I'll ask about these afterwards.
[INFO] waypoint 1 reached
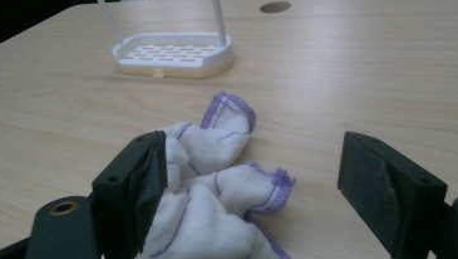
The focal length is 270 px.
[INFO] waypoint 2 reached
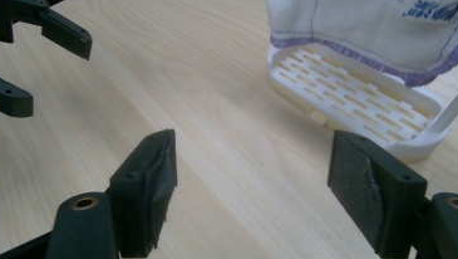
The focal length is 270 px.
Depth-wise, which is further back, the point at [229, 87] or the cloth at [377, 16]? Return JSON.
{"estimate": "point at [229, 87]"}
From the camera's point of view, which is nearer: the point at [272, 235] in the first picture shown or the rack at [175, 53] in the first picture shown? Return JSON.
{"estimate": "point at [272, 235] in the first picture shown"}
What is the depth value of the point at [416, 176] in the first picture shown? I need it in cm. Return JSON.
{"estimate_cm": 6.7}
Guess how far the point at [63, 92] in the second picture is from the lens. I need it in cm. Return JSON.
{"estimate_cm": 32.0}
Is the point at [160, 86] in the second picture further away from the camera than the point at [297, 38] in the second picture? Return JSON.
{"estimate": true}
